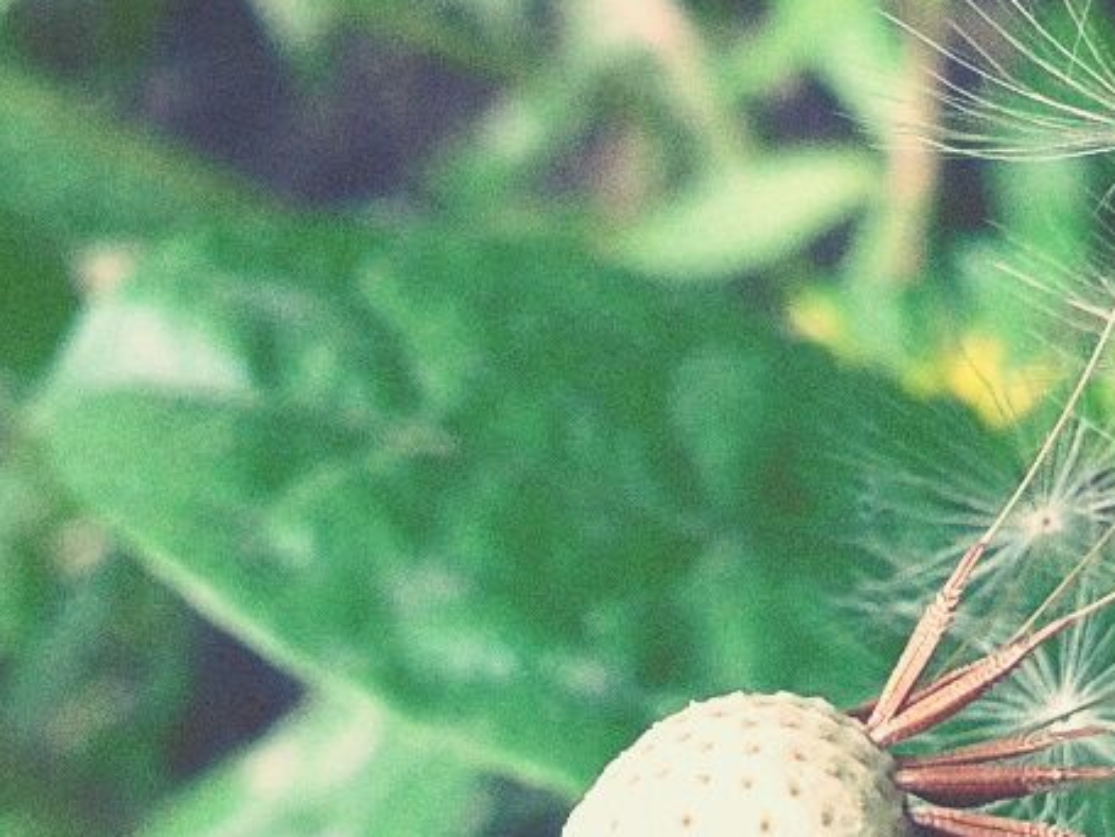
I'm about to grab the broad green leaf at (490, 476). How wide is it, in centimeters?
1.6 cm

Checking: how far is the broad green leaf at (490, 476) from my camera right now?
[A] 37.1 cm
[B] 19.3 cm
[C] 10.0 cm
[C]

